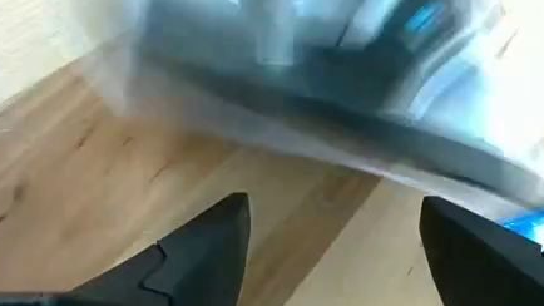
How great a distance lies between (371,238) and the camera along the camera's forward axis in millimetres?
148

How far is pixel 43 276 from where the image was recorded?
102 millimetres

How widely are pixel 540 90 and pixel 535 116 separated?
0.059 feet

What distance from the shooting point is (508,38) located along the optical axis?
0.689ft

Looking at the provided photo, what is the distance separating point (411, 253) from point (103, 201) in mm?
112

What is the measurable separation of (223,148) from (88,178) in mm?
38

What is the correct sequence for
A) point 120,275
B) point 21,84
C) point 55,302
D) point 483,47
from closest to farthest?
point 55,302
point 120,275
point 21,84
point 483,47

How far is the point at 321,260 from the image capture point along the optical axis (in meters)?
0.137

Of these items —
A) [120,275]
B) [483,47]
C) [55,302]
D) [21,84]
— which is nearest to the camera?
[55,302]

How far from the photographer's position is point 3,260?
99mm

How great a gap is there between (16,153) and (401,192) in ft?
0.417

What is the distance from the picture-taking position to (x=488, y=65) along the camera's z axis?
0.197 m

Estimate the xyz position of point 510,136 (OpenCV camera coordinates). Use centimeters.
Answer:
(12.4, -0.9, 20.0)

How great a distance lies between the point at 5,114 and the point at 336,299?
0.110 metres

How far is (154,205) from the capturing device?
116 millimetres

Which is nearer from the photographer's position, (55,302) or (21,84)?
(55,302)

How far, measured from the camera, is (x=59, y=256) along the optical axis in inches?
4.08

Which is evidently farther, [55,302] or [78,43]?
[78,43]

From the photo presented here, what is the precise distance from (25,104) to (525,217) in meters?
0.212

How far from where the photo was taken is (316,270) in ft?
0.446

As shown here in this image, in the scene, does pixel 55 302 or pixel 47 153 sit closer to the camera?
pixel 55 302

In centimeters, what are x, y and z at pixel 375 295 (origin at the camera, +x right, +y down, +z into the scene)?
(3.8, 5.2, 14.5)

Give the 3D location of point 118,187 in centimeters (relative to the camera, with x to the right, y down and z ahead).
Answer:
(-4.1, 0.9, 11.2)
